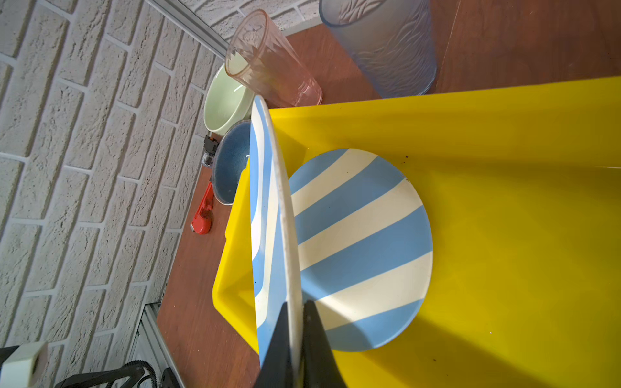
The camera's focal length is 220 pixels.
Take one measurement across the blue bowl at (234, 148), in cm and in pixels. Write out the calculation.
Physical size: about 14.0 cm
Edge pixels: (220, 202), (240, 121)
Size in the image = sqrt((240 - 220)^2 + (202 - 121)^2) = 83 px
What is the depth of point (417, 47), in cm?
20.5
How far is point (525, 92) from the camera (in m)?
0.129
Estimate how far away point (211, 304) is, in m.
0.444
